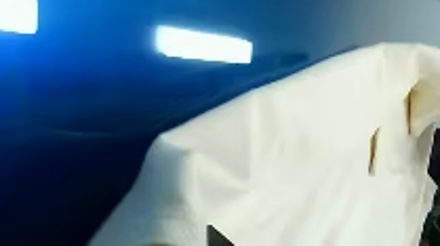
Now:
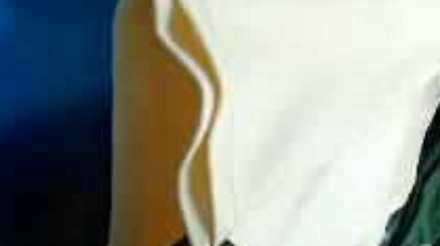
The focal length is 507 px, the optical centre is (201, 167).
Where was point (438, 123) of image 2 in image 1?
[434, 237]
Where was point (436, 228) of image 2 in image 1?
out of view
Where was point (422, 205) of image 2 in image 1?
out of view
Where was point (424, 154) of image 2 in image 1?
out of view
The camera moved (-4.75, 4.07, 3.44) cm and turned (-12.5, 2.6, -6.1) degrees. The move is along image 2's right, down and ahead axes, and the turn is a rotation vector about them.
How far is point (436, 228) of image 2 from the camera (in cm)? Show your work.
Same point in image 1: out of view, so can't triangulate
Estimated depth ~ 101.7 cm
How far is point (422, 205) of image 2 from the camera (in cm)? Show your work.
Same point in image 1: out of view, so can't triangulate
Estimated depth ~ 91.5 cm
